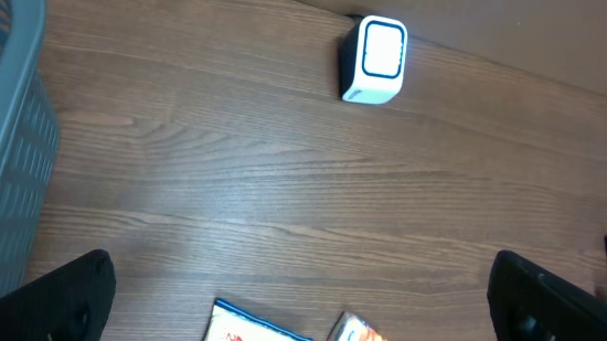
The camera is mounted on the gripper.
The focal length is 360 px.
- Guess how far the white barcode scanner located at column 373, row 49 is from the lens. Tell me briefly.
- About 55.4 cm.
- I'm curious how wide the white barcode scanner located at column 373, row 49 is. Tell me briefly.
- 10.3 cm or so.
